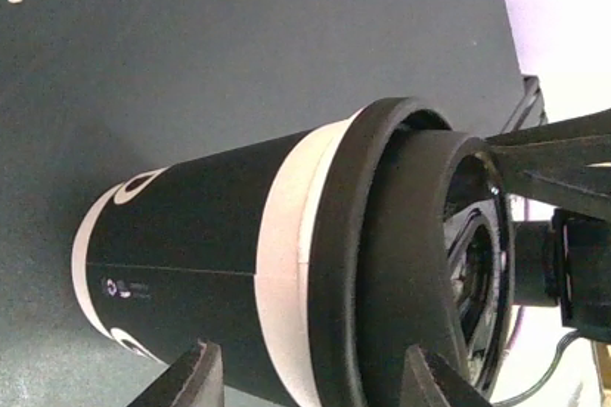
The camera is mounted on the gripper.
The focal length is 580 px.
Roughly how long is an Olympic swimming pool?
50 metres
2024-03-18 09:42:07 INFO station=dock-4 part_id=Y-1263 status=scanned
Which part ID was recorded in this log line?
Y-1263
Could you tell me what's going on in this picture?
A black paper cup with a pale band and a black rim is seen on its side in the frame against a dark grey surface, with two gripper fingertips at the bottom edge and black equipment and cables on the right.
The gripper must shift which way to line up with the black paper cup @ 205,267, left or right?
left
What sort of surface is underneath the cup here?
a plain dark grey surface
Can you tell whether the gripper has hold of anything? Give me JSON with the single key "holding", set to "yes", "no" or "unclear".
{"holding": "unclear"}
